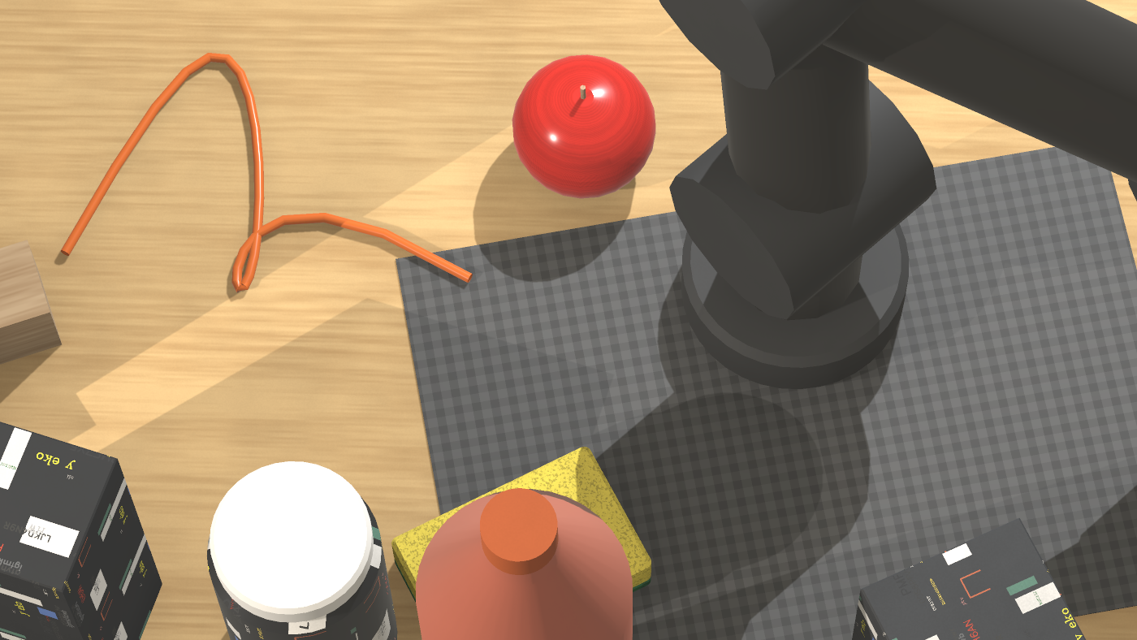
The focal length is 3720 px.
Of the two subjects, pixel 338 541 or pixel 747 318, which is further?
pixel 747 318

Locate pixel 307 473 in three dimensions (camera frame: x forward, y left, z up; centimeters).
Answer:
(161.9, 11.4, -6.7)

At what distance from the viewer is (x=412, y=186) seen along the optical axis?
183.2 cm

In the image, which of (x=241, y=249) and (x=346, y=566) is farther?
(x=241, y=249)

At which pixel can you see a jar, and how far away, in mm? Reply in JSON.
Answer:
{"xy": [299, 559], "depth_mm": 1604}

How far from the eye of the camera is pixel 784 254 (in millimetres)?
1655

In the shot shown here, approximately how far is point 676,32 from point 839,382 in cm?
20.5

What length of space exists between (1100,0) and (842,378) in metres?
0.247

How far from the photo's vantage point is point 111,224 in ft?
5.994

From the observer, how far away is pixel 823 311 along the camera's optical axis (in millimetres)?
1759

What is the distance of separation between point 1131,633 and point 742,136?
316 millimetres

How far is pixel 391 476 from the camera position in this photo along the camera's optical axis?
1773 mm

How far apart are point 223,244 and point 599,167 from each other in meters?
0.192

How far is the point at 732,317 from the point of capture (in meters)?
1.763

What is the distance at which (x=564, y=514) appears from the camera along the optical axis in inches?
58.32

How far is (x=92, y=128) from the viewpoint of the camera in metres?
1.848

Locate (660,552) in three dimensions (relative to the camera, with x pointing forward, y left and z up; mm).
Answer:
(1754, -43, -110)
